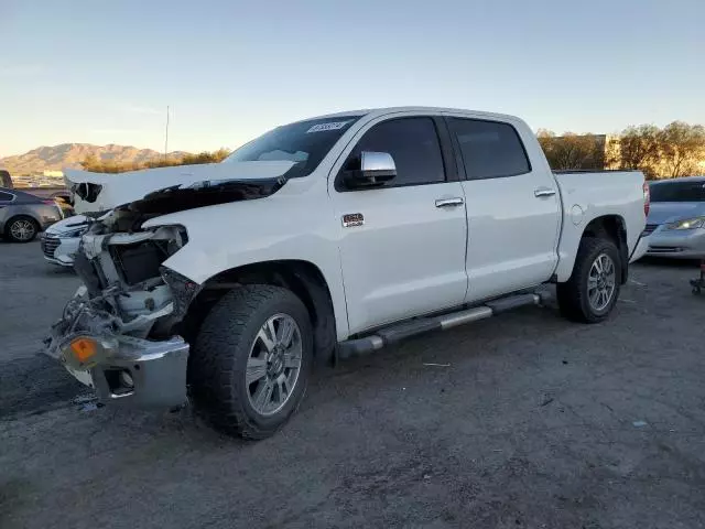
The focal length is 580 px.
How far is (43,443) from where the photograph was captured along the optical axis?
11.0 ft

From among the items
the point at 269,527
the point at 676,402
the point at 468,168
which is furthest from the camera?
the point at 468,168

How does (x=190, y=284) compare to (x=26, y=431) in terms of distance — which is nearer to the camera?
(x=190, y=284)

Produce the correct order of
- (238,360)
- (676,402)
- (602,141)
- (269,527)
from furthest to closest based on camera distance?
(602,141) → (676,402) → (238,360) → (269,527)

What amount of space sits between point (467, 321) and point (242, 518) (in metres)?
2.31

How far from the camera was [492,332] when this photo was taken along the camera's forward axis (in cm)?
556

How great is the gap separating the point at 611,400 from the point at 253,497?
97.5 inches

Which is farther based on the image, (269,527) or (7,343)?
(7,343)

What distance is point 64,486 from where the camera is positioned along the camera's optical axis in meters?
2.91

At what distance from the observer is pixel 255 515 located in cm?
265

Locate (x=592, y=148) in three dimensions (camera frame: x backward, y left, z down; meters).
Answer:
(-38.84, -15.92, -7.72)

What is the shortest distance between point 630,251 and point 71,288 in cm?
709

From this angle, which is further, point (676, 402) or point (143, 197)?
point (676, 402)

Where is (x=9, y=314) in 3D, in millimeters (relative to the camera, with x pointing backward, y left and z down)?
(-6434, 3777, 552)

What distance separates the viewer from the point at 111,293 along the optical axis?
322 cm

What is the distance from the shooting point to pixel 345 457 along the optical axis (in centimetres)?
317

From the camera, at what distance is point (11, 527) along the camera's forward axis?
8.44 ft

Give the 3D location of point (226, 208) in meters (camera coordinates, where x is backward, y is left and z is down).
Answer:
(-3.20, 0.69, -0.30)

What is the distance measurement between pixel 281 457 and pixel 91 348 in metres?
1.15

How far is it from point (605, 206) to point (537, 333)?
141cm

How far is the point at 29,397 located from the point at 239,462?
1.86 meters

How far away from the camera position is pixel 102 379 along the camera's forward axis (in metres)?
2.88

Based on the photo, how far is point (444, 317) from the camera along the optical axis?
4.23 m
